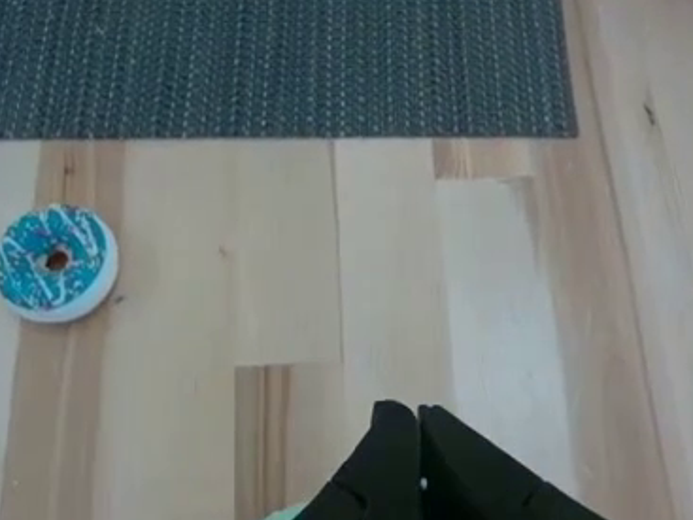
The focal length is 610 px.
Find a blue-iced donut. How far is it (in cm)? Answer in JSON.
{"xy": [55, 254], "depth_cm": 24.5}
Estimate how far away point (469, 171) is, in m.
0.271
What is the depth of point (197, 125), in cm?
27.7
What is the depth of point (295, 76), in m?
0.285
